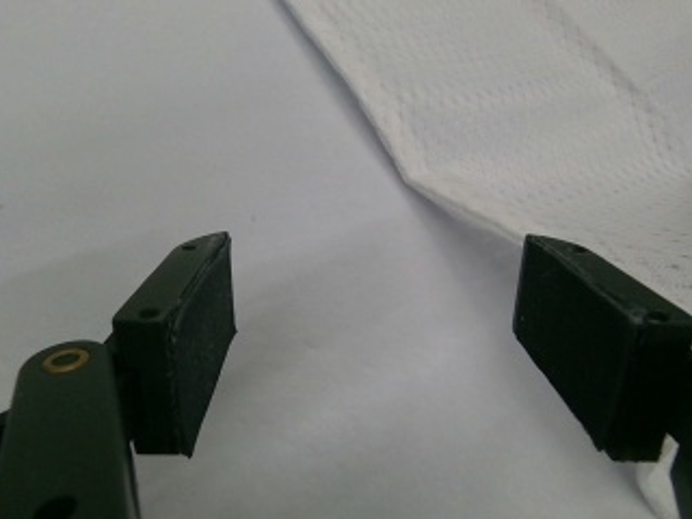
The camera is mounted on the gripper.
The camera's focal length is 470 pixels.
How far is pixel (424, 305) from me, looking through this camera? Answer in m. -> Close to 0.154 m.
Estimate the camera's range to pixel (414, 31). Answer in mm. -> Around 208 mm.
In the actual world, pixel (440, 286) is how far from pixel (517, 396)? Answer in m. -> Close to 0.042 m.
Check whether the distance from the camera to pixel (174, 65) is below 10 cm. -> no
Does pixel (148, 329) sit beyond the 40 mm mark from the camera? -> yes
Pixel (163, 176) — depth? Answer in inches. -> Its depth is about 5.8 in.
